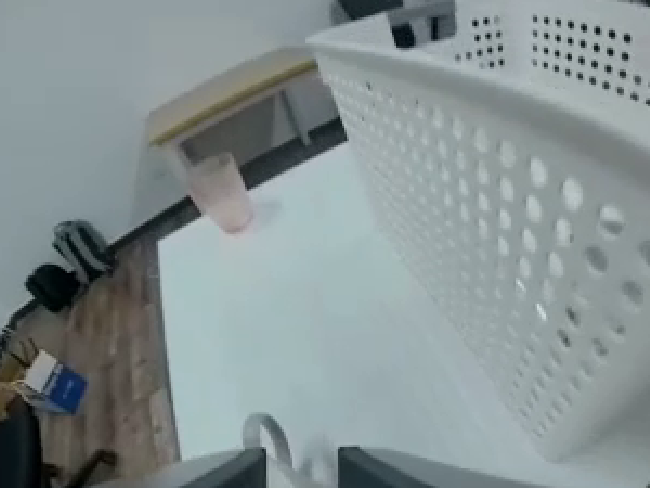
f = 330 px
[request] open gripper how much for the pink cup, in inches?
[reply] About 2.8 inches
[request] From this vantage point, how far off is the white table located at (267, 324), in inches?
[reply] About 13.6 inches
[request] How far is the white table located from the pink cup located at (222, 191), in inches?
[reply] About 7.7 inches
